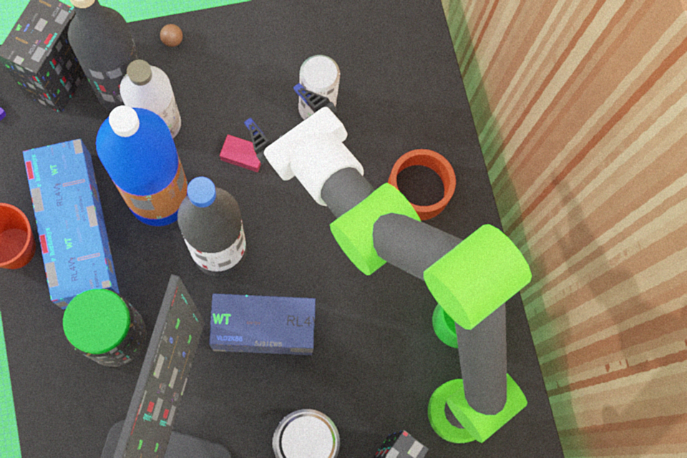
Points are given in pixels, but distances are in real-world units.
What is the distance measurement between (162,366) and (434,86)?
0.650 m

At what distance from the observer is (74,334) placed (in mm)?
1172

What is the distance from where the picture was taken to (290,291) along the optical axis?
1.340m

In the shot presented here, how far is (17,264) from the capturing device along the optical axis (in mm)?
1287

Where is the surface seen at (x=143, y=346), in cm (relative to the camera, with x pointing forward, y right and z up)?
(130.2, -27.1, -15.9)

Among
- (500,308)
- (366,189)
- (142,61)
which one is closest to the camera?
(500,308)

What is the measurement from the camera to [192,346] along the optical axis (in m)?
1.172

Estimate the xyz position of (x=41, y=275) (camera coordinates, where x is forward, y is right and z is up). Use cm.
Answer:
(132.5, -41.6, -6.5)

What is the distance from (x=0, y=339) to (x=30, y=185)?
77.0cm

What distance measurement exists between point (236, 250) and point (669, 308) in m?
0.545

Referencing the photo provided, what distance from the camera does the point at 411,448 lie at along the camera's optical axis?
1.128 meters

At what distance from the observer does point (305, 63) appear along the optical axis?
128.1 cm

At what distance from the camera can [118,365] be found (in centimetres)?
128.9

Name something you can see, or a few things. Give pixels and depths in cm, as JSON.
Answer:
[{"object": "ball", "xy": [171, 35], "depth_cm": 138.9}, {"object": "block", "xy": [240, 153], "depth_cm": 136.3}]

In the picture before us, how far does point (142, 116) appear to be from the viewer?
1.105m

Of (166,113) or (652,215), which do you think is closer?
(652,215)

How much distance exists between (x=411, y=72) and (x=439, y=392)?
0.475 m

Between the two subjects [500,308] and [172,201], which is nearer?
[500,308]
